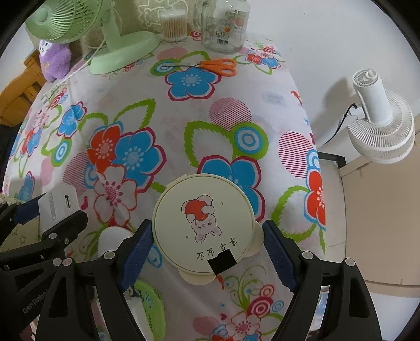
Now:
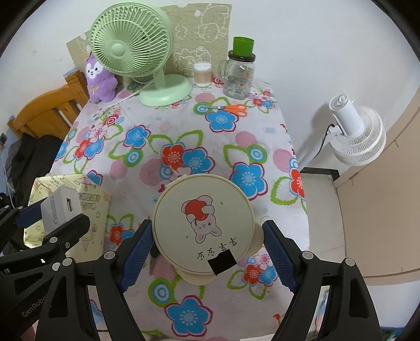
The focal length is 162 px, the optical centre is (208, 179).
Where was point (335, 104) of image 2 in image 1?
[360, 79]
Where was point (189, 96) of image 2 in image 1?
[150, 53]
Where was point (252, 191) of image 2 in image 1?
hidden
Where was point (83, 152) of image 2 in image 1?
[27, 146]
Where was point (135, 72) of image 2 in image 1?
[65, 36]
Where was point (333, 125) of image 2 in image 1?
[356, 106]
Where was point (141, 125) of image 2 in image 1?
[80, 102]
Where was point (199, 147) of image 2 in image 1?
[144, 128]
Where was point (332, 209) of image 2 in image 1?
[335, 200]
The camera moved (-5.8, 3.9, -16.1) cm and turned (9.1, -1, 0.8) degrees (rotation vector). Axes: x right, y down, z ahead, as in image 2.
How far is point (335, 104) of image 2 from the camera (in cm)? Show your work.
In image 1: (360, 79)
Lens distortion: too large to triangulate
Depth: about 41.3 cm
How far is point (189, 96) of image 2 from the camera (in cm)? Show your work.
In image 1: (150, 53)
Lens distortion: too large to triangulate
Depth: about 44.2 cm
